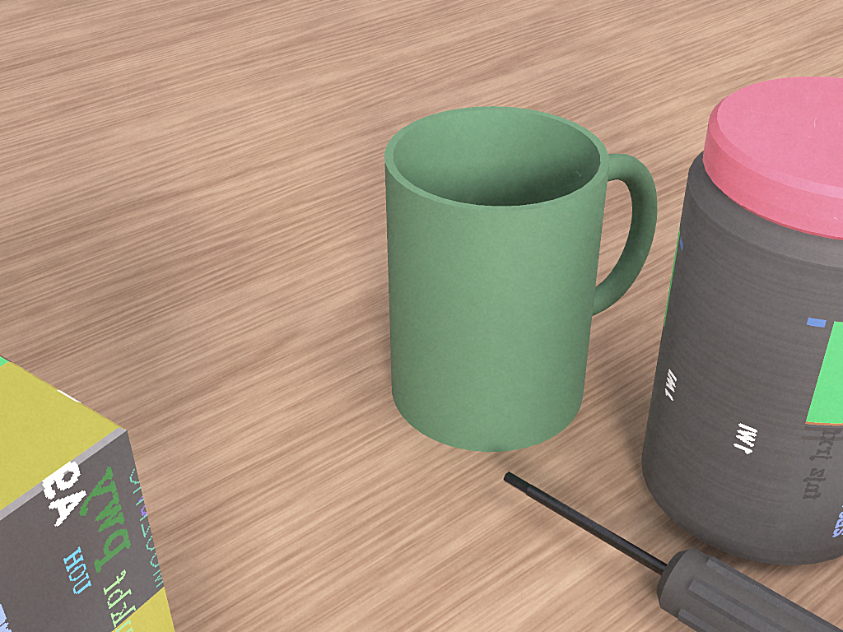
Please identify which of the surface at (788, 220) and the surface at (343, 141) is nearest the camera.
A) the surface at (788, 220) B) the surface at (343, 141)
A) the surface at (788, 220)
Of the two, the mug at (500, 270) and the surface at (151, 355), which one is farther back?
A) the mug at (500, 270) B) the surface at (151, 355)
B) the surface at (151, 355)
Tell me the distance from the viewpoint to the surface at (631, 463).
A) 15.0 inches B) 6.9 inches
A) 15.0 inches
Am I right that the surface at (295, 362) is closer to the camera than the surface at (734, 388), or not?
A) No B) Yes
A) No
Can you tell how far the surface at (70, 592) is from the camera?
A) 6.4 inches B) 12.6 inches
A) 6.4 inches
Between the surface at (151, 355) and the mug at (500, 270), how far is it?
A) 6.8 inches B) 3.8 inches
A) 6.8 inches
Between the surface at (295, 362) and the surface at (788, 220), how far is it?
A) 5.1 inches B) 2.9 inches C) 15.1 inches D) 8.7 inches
D) 8.7 inches
